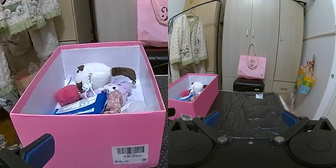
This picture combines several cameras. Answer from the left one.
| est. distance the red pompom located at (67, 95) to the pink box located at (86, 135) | 7.2 in |
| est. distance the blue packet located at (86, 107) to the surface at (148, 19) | 32.6 in |
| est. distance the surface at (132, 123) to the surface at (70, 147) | 3.6 in |
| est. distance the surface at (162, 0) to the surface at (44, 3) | 26.8 in |
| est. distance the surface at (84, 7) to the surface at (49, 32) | 12.6 in |
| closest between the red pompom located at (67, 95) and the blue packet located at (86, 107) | the blue packet |
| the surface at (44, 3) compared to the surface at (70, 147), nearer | the surface at (70, 147) |
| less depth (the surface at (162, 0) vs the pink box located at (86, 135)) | the pink box located at (86, 135) |
